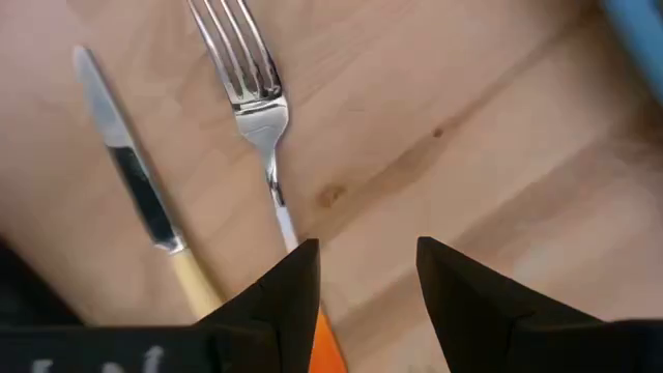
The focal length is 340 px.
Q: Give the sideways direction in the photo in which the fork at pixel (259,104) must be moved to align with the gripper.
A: right
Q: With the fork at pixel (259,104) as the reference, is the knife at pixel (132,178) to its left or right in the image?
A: left
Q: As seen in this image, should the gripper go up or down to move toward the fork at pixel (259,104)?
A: up
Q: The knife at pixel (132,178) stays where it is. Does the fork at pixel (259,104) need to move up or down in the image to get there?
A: down
